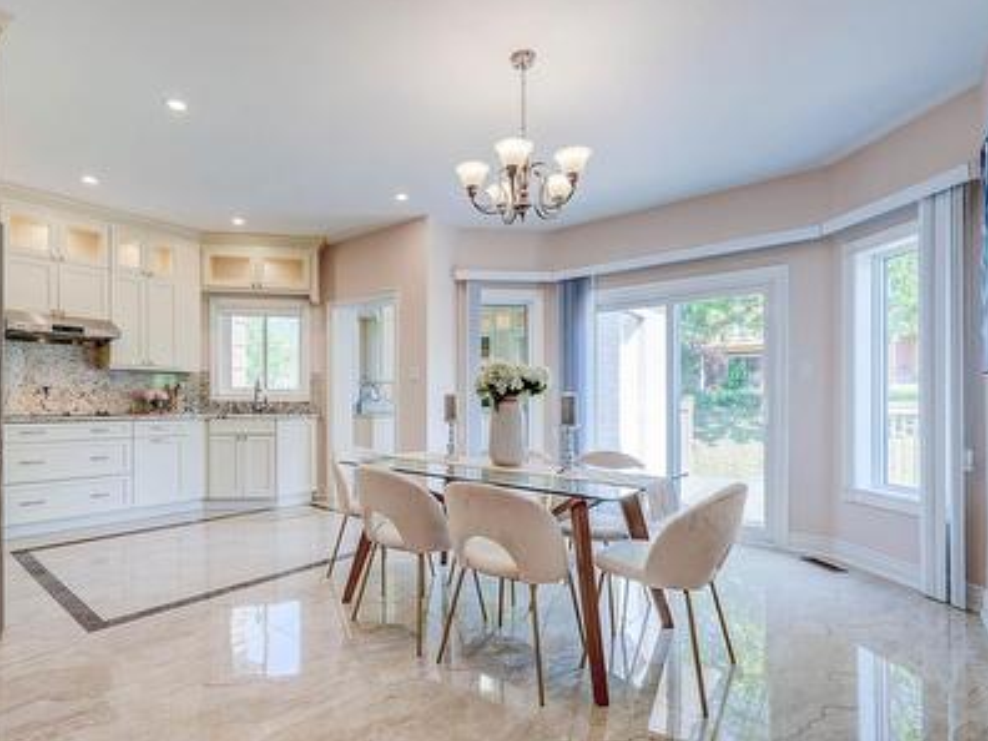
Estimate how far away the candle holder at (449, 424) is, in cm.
330.0
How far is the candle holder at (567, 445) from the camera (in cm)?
293.8
